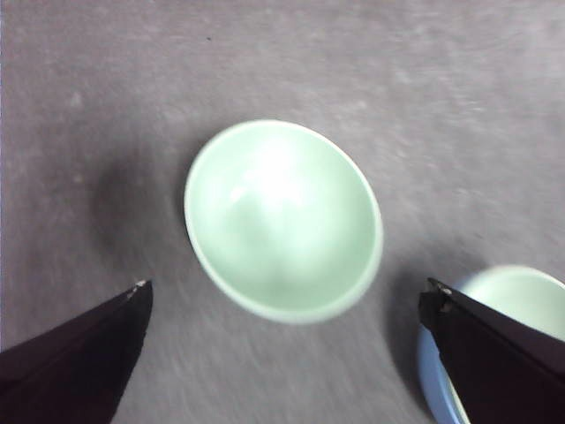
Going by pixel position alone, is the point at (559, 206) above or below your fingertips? Above.
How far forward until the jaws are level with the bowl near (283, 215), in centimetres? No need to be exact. 19
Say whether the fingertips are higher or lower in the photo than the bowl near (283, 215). Lower.
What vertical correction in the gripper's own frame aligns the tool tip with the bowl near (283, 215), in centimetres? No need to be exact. 4 down
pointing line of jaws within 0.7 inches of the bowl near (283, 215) No.
